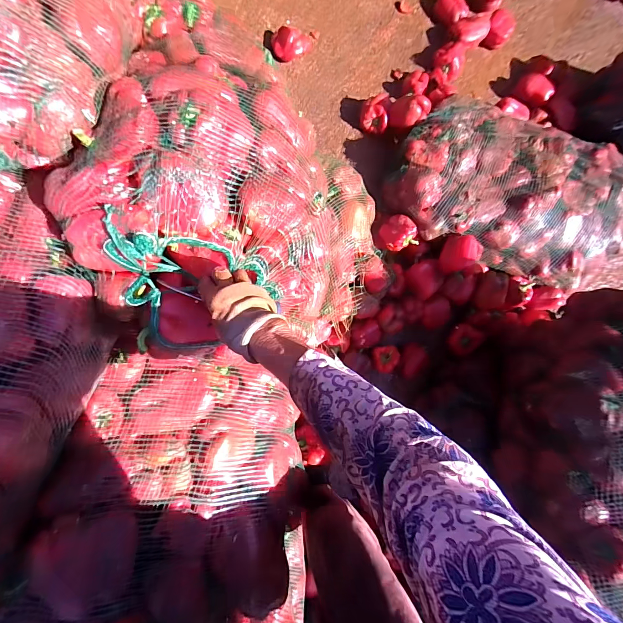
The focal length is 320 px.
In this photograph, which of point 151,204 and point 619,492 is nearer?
point 151,204

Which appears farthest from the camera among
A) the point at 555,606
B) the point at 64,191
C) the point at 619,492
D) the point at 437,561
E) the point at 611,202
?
the point at 611,202

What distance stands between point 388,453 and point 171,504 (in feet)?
1.315

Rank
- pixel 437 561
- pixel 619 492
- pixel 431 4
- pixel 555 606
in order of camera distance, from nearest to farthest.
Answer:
pixel 555 606, pixel 437 561, pixel 619 492, pixel 431 4

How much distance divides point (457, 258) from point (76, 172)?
0.873 metres

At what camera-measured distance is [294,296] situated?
52.3 centimetres

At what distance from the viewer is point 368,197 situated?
90.6 cm

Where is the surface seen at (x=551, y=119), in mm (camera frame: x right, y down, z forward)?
(842, -674, 1121)

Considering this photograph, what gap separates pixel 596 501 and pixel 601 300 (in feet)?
1.269

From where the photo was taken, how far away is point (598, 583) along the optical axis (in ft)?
1.797

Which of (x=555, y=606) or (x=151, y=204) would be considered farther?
(x=151, y=204)

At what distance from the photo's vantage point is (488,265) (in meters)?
1.016

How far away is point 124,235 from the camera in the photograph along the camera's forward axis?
426mm

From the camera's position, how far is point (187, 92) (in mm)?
444

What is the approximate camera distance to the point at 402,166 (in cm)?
95.2

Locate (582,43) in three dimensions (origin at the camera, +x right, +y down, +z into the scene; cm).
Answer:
(101.7, -100.2, 119.8)

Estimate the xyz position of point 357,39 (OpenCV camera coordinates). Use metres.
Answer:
(0.156, -0.920, 1.080)

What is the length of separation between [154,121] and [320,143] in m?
0.698

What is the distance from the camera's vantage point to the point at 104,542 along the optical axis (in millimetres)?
454

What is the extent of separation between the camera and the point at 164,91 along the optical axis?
0.459 meters

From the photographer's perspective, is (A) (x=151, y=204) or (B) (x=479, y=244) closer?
(A) (x=151, y=204)

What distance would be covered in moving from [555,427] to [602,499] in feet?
0.425

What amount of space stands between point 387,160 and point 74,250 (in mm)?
923
